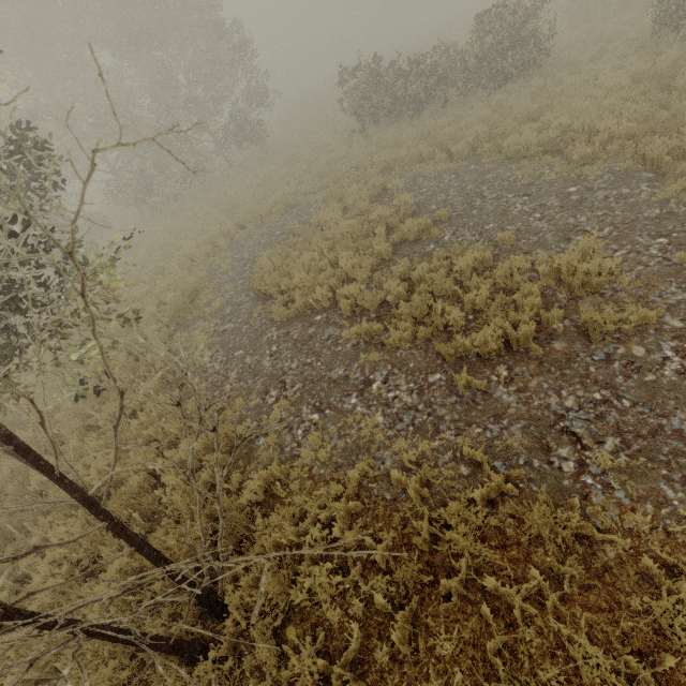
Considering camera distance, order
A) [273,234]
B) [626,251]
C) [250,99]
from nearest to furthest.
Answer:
[626,251] → [273,234] → [250,99]

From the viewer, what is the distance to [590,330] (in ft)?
16.8

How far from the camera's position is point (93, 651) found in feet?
13.0

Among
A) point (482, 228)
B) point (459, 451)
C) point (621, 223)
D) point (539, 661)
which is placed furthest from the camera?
point (482, 228)

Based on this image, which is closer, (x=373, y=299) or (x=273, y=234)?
(x=373, y=299)

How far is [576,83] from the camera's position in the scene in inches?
517

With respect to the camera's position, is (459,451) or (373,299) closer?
(459,451)

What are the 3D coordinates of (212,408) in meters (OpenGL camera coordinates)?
(-2.77, -1.40, -7.29)

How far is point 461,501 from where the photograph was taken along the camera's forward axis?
4.11m

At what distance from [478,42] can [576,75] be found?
495 centimetres

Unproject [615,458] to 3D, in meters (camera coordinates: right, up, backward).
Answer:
(3.22, -1.36, -4.04)

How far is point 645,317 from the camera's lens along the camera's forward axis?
16.8 feet

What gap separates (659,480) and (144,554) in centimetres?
567

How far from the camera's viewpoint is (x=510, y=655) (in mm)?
3201

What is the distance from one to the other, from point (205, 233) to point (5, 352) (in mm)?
10961

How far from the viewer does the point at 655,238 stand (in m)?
6.34

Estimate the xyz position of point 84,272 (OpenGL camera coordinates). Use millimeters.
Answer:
(-2192, 594, -2904)

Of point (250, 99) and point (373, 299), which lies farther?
point (250, 99)

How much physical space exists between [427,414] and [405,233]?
5884 millimetres

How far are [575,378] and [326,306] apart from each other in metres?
5.46

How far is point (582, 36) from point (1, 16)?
99.2ft

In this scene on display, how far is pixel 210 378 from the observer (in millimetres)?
8094

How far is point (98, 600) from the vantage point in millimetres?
3168
